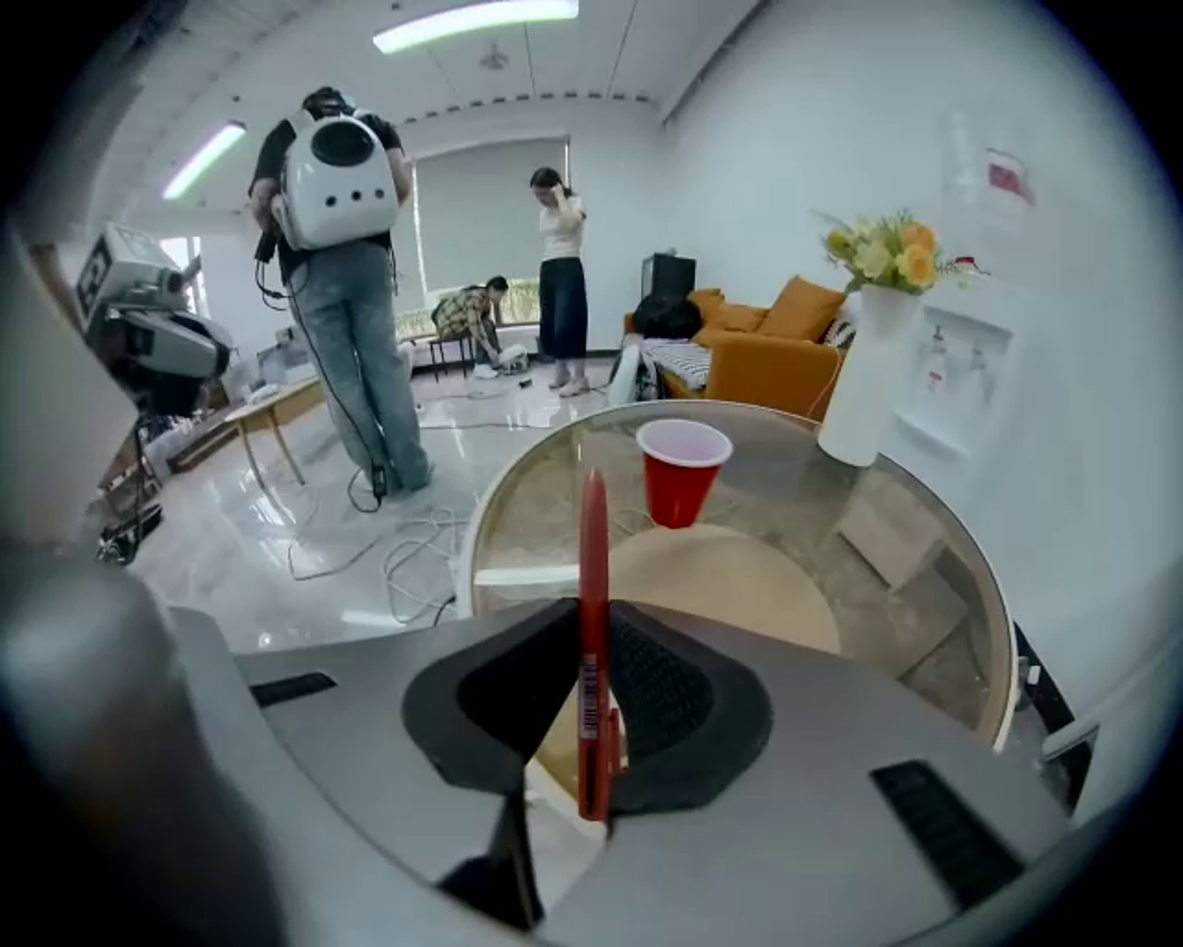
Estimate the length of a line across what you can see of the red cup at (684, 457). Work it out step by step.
Real size ~ 9.0 cm
Opposite edges: (684, 420), (684, 526)
Size in pixels = 526 - 420 = 106 px
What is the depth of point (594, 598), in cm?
10.3
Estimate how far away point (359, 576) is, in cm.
65.6
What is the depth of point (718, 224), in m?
1.586
